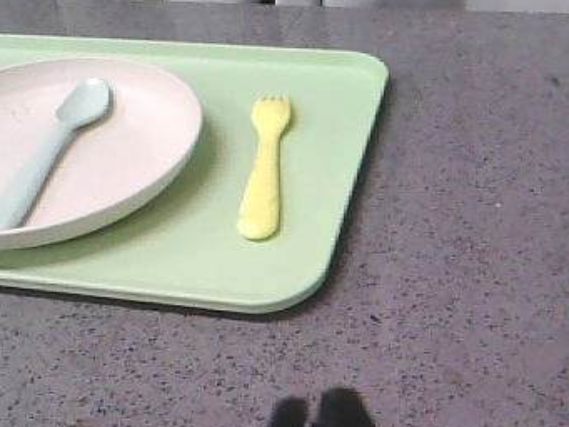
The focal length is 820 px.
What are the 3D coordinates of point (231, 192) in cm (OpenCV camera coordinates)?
(-3.1, -1.2, 48.2)

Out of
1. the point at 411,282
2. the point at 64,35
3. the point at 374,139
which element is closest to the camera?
the point at 411,282

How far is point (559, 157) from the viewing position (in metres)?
0.486

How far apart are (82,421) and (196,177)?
18.2 cm

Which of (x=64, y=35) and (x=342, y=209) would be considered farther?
(x=64, y=35)

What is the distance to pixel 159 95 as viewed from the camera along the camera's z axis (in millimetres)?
548

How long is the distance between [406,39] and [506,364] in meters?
0.331

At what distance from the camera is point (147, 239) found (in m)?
0.453

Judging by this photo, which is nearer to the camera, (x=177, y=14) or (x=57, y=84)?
(x=57, y=84)

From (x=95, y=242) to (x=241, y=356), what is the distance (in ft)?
0.396

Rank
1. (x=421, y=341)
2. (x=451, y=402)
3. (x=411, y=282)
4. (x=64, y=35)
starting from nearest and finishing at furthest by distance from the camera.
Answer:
(x=451, y=402) → (x=421, y=341) → (x=411, y=282) → (x=64, y=35)

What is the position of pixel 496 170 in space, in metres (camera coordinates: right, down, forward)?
(0.125, -0.025, 0.481)

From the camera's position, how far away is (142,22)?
0.691 meters

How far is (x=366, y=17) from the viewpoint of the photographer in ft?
2.173

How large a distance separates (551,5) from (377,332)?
15.41 inches

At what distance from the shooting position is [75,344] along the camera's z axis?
39.6 cm

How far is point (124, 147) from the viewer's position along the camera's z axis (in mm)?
523

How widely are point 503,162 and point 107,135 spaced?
0.249 metres

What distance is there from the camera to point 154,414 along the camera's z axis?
35.8cm

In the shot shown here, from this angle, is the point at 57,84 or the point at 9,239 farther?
the point at 57,84

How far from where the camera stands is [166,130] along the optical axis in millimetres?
527

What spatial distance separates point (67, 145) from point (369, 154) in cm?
19.1

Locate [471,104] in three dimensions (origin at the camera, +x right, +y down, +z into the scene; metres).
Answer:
(0.124, -0.072, 0.543)
